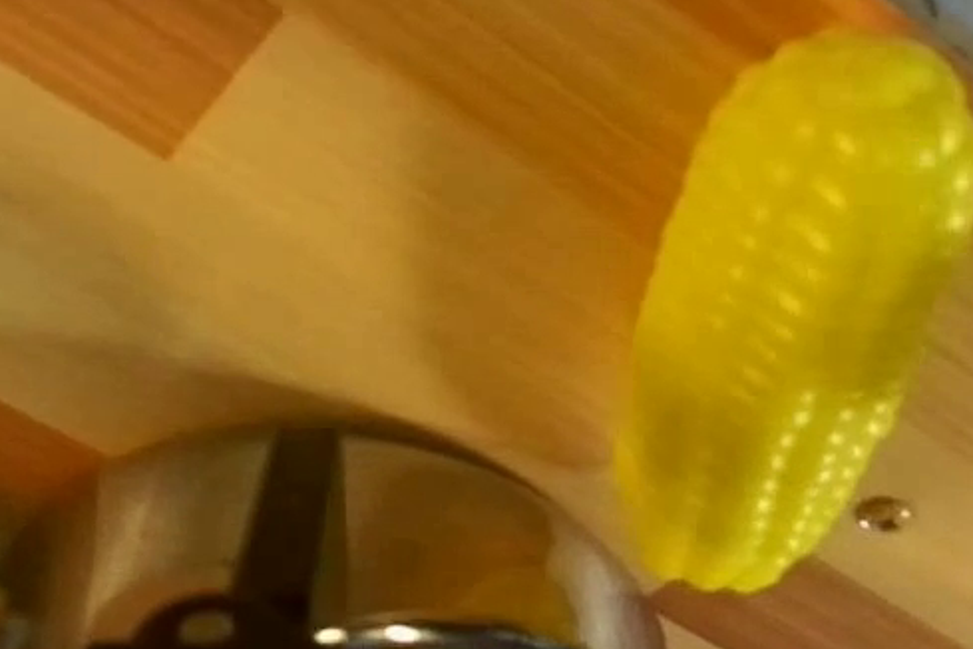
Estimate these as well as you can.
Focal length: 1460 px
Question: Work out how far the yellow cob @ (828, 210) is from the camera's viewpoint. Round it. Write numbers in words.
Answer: Fifteen centimetres

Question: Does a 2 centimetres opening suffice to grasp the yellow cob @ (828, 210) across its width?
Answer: No

